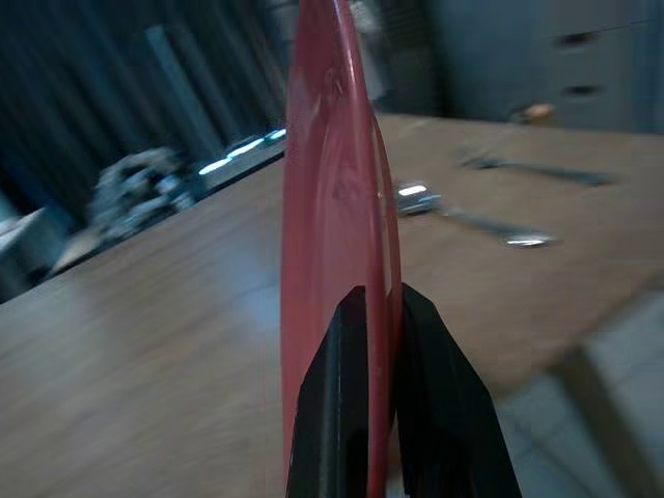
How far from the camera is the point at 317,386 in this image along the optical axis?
0.070 meters

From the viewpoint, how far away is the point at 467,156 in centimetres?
45.1

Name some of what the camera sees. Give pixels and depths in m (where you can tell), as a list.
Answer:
- spoon [488,227]: 0.315 m
- plate [332,208]

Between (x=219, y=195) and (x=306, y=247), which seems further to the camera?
(x=219, y=195)

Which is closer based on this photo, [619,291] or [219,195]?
[619,291]

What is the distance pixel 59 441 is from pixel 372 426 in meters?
0.336

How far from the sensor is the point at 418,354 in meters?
0.073

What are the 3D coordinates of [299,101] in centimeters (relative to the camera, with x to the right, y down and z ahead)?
(-1.5, -6.4, 18.9)

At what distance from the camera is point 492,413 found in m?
0.067

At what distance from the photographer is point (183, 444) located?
0.818 ft

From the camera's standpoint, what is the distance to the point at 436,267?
0.298 m

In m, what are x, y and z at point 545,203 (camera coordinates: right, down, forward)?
(0.159, -0.029, 0.311)

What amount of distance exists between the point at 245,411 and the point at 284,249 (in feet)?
0.339

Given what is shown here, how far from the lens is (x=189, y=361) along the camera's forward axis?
1.075 ft

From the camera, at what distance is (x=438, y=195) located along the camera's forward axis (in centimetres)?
39.7

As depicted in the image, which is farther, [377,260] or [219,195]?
[219,195]

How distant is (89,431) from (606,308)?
13.43 inches
